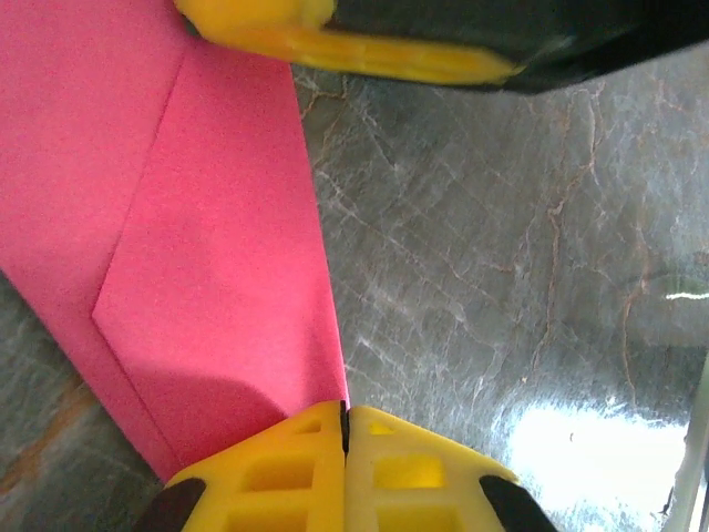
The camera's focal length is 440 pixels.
What lateral offset separates the paper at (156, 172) from the gripper's fingertips?
A. right by 4 centimetres B. left by 4 centimetres
B

